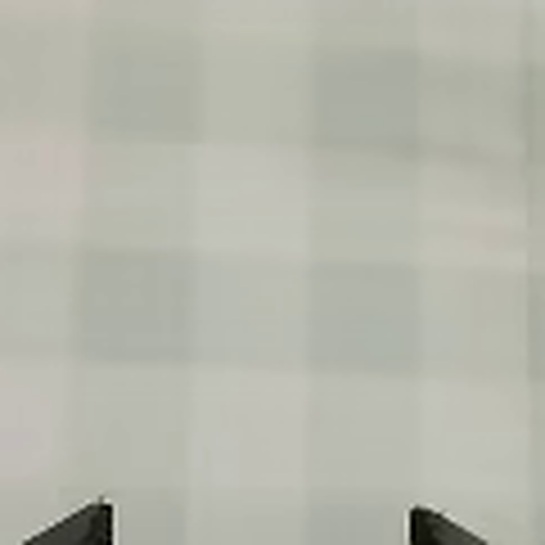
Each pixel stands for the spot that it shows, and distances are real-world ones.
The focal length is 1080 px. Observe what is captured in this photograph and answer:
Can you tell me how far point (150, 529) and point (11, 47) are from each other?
0.17 metres

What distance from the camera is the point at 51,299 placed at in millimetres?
361

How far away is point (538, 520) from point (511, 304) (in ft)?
0.25

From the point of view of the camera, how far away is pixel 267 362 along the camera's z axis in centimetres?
36.6

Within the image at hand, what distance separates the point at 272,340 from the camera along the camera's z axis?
368 mm

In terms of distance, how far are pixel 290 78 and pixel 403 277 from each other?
8.1 cm

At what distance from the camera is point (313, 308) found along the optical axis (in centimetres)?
37.3

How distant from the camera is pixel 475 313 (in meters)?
0.38

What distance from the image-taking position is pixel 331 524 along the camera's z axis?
1.169ft

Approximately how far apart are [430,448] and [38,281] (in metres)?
0.14

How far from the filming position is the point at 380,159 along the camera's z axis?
39.0cm

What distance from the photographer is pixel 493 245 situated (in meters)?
0.39

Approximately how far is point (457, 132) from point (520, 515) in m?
0.14

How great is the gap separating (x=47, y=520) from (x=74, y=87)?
14.8 centimetres

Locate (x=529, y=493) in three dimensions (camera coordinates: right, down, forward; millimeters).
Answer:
(89, 76, 368)

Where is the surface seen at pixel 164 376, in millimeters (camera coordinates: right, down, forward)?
(-36, 35, 360)

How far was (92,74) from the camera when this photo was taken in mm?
382

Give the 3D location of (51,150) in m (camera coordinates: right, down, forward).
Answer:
(-0.075, -0.041, 0.373)
